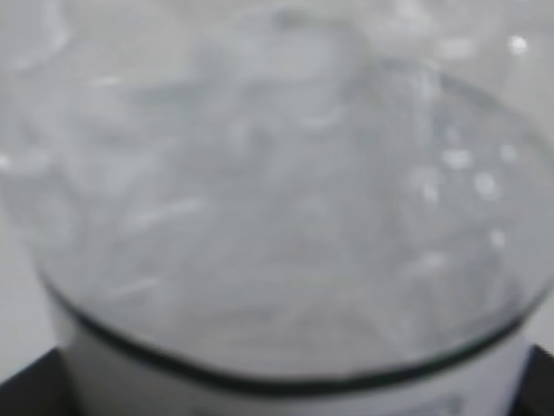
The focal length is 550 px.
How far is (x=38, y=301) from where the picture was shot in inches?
14.18

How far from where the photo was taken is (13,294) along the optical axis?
345 millimetres

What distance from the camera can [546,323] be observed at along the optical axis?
35.7 centimetres

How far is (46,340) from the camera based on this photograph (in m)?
0.357
